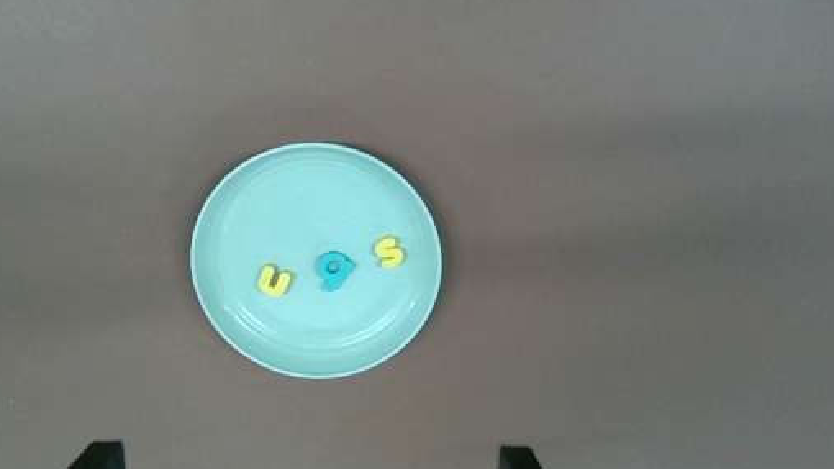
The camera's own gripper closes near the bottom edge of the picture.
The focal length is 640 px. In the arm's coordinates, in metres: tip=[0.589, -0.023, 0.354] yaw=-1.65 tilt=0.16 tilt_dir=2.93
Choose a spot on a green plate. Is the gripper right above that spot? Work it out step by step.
Green plate: at (317, 333)
Spot straight below the gripper: (350, 184)
Error right in the picture ≈ -0.031 m
Error up in the picture ≈ -0.132 m
Picture right, in the arm's axes = (cos(yaw), sin(yaw)) = (cos(-1.65), sin(-1.65)) = (-0.079, -0.997)
Picture up, in the arm's axes = (-sin(yaw), cos(yaw)) = (0.997, -0.079)
Move = error right * picture right + error up * picture up = -0.031 * (-0.079, -0.997) + (-0.132) * (0.997, -0.079) = (-0.129, 0.041) m
New position = tip + move = (0.589, -0.023) + (-0.129, 0.041) = (0.460, 0.018) m
Length of the move = sqrt((-0.129)^2 + 0.041^2) = 0.135 m
Lined up (within 0.02 m)? 0.135 >= 0.02, so no
